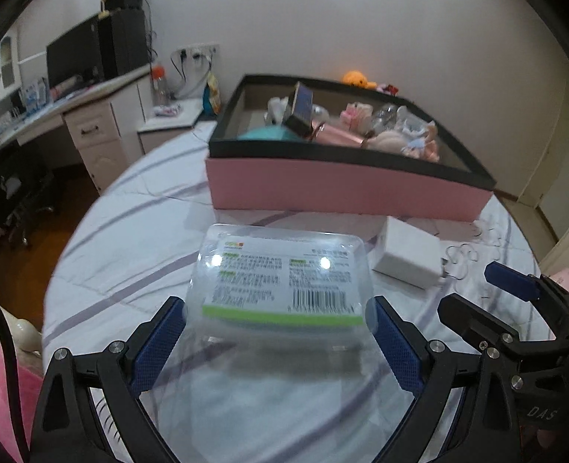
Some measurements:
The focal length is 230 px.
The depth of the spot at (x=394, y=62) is 94.0 centimetres.
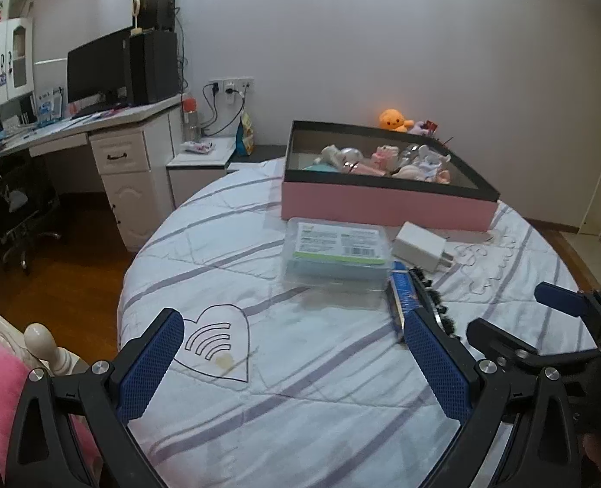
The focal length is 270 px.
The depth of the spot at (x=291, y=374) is 15.1 centimetres.
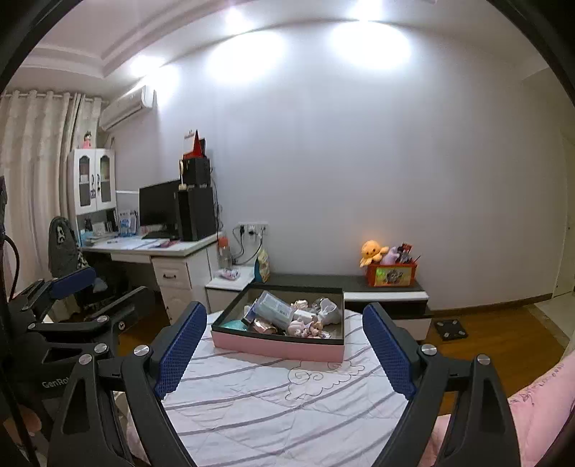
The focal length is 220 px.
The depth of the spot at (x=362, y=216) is 143.4 centimetres.
